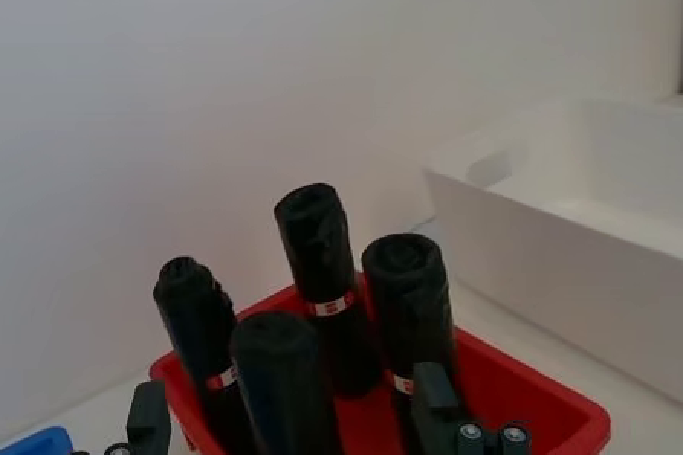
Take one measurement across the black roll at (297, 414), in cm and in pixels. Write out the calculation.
True size ≈ 3.8 cm
Opposite edges: (252, 426), (332, 406)
Size in pixels = √((332 − 252)² + (426 − 406)²) = 82 px
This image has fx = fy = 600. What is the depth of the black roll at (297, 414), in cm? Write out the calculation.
Depth = focal length × true size ÷ size in pixels = 600 × 3.8 ÷ 82 = 27.8 cm
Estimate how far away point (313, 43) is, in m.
0.538
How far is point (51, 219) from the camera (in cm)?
46.7
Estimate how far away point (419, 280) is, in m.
0.291
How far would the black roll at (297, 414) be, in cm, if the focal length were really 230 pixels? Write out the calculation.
Depth = focal length × true size ÷ size in pixels = 230 × 3.8 ÷ 82 = 10.7 cm
